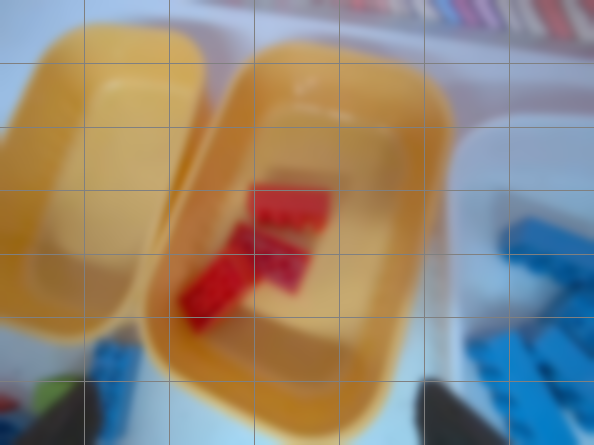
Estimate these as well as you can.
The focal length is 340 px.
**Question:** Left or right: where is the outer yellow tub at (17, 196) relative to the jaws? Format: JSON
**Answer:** {"value": "left"}

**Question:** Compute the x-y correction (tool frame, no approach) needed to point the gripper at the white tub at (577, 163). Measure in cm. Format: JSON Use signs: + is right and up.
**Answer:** {"right_cm": 23.9, "up_cm": 0.0}

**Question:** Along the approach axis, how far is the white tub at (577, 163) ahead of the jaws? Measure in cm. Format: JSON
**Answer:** {"value_cm": 16.9}

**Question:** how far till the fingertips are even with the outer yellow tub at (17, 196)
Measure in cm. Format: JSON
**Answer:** {"value_cm": 21.8}

